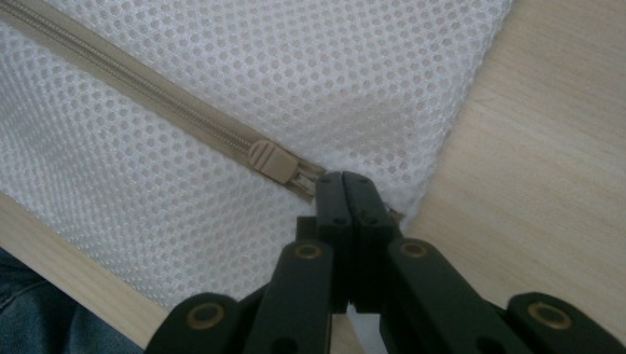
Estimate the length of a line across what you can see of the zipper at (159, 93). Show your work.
Physical span ≈ 1.3 cm
Opposite edges: (150, 109), (168, 79)
Span in pixels = sqrt((168 - 150)^2 + (109 - 79)^2) = 35 px
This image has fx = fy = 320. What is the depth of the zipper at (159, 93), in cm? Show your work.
Distance from the camera = focal length * physical span / span in pixels = 320 * 1.3 / 35 = 11.9 cm
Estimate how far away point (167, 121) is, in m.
0.120
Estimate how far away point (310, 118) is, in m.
0.110
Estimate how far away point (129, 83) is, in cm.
12.3
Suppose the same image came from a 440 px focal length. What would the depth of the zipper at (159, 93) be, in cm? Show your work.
Distance from the camera = focal length * physical span / span in pixels = 440 * 1.3 / 35 = 16.3 cm
